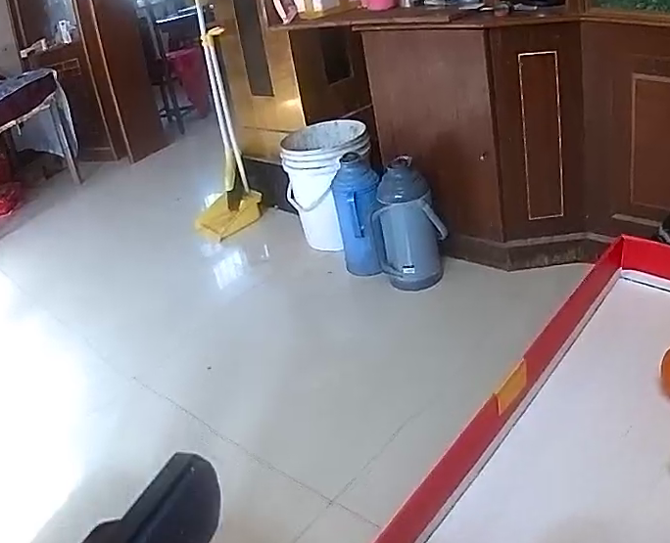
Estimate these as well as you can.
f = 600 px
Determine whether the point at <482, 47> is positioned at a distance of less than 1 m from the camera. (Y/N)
N

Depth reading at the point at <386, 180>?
1.63 m

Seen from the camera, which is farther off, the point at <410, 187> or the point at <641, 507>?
the point at <410, 187>

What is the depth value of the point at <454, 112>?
1.54 m

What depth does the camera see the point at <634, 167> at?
1.42 m

